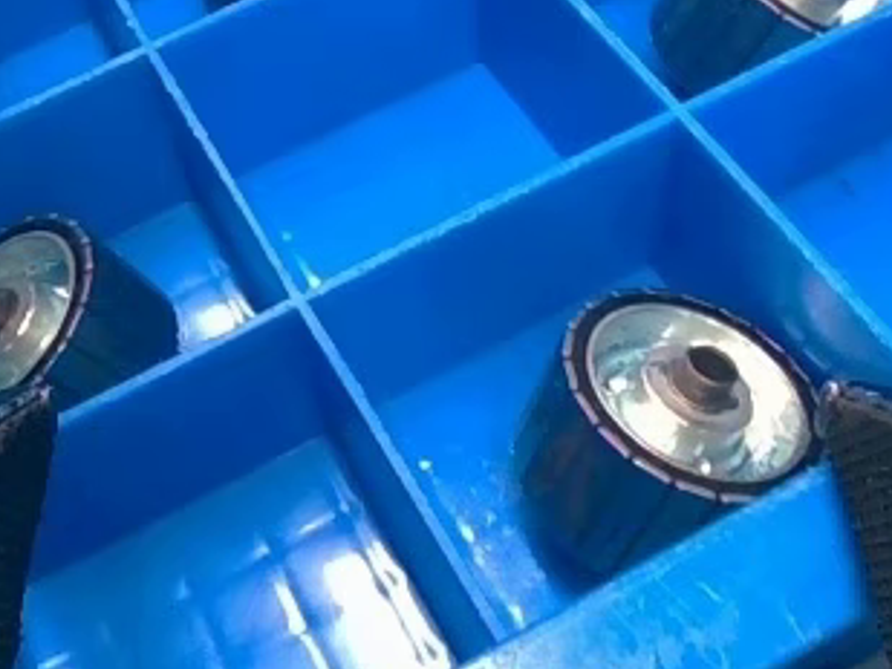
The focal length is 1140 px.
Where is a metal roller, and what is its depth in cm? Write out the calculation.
Position in the image: (665, 416)
Edges: (523, 481), (775, 347)
Size in pixels = sqrt((775 - 523)^2 + (481 - 347)^2) = 285 px
Real size ≈ 3.6 cm
Depth = focal length * real size / size in pixels = 1140 * 3.6 / 285 = 14.4 cm
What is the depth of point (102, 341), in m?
0.15
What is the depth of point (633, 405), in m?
0.14
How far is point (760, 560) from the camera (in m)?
0.10
